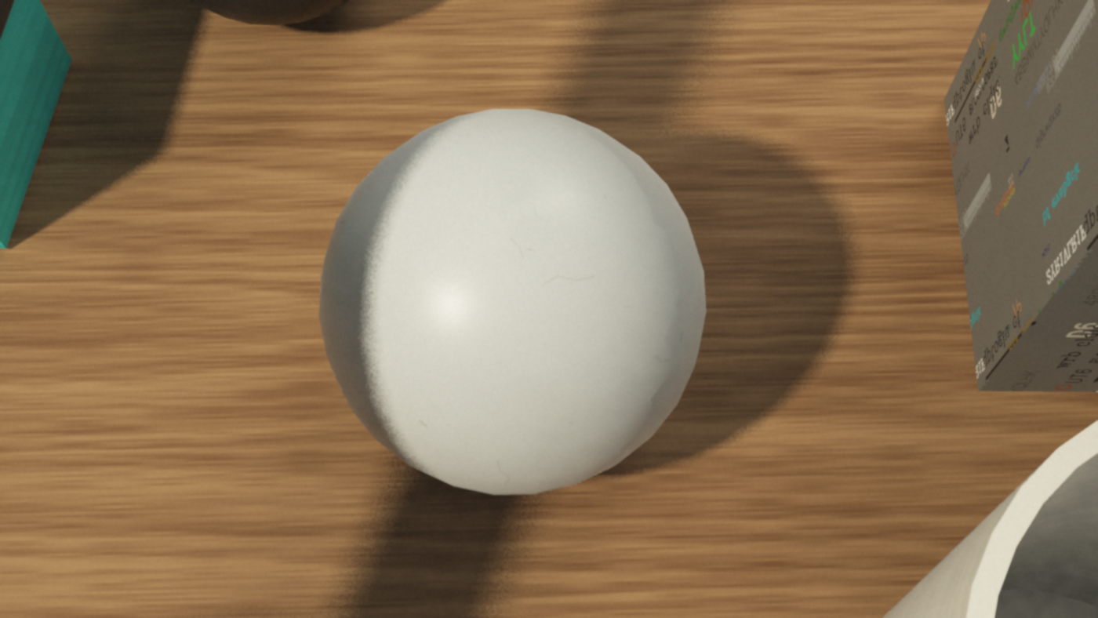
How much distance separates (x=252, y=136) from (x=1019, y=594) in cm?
17.6

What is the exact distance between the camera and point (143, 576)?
0.879 ft

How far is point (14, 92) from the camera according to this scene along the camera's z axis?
28.7 cm

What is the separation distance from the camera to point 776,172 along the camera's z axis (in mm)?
302

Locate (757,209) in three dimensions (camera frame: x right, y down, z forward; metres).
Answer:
(0.043, -0.020, 0.298)

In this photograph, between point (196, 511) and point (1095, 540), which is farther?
point (196, 511)

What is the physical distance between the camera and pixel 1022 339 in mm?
258

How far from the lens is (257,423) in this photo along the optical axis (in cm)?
28.0

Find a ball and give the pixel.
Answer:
[512, 301]

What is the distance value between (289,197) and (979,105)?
5.47 inches

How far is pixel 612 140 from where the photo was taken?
0.801 ft

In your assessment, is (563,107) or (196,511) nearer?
(196,511)

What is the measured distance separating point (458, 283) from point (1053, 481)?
0.092 meters

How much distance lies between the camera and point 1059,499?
0.200 meters

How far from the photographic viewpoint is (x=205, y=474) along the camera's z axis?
276 millimetres

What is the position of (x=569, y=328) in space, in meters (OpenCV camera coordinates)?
(0.003, 0.003, 0.222)

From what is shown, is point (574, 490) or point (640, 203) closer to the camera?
point (640, 203)
